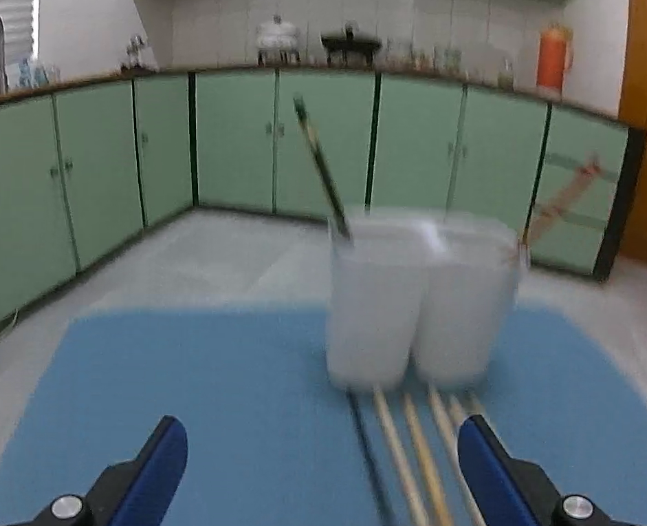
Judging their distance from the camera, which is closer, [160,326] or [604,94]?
[160,326]

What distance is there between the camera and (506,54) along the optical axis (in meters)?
1.880

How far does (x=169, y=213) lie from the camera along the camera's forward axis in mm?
1988

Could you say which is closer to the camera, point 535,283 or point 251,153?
point 535,283

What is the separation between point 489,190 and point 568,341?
1.425m

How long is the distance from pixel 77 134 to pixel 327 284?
1086mm

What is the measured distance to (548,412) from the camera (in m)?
0.303

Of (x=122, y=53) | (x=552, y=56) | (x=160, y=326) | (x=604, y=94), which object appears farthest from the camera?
(x=122, y=53)

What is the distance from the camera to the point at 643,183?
1.856 metres

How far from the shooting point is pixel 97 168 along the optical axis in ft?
4.738

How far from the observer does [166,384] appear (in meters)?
0.314

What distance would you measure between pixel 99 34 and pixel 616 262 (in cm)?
309.6

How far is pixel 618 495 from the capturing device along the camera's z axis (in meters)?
0.218

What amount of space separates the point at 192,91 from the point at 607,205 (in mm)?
2008

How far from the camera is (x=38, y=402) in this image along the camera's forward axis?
0.910ft

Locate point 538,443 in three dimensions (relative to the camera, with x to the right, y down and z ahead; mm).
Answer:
(166, 133, 272)

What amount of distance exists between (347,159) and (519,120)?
0.771m

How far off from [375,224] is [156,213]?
1.773 metres

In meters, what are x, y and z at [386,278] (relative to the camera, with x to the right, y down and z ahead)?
(0.042, 0.010, 0.279)

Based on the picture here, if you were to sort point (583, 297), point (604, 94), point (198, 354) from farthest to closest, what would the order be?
point (604, 94) > point (583, 297) > point (198, 354)

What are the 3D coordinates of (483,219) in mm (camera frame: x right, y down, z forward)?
(699, -204, 1759)

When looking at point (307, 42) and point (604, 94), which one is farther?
point (307, 42)

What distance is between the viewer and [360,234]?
1.068 feet
